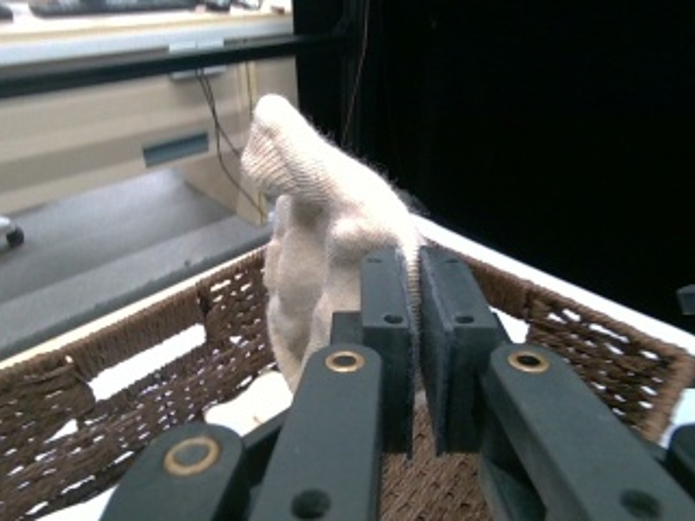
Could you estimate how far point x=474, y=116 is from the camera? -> Approximately 143.5 cm
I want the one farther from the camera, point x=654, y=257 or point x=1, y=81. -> Point x=654, y=257
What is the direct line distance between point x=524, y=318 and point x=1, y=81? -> Approximately 98.8 cm
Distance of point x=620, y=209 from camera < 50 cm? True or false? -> False
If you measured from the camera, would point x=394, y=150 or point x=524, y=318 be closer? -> Point x=524, y=318
